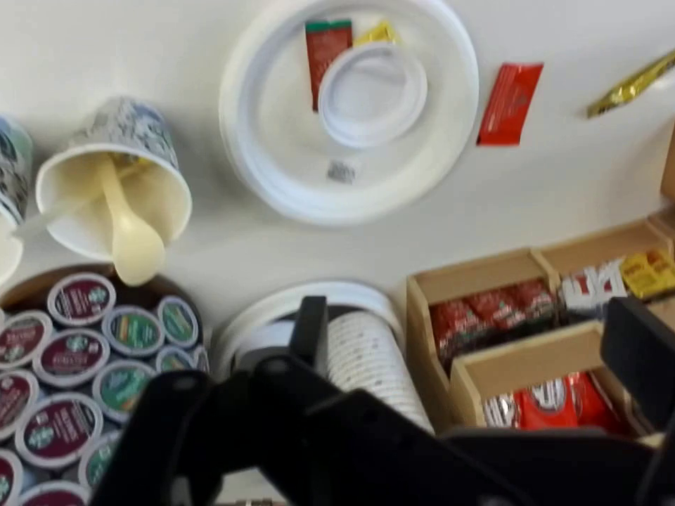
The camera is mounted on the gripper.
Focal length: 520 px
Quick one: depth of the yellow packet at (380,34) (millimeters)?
About 400 millimeters.

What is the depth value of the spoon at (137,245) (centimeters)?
About 34.3 centimeters.

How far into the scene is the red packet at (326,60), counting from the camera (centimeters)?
About 40.5 centimeters.

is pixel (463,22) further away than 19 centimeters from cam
Yep.

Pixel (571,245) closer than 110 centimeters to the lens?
Yep.

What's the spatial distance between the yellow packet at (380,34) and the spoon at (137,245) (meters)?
About 0.239 meters.

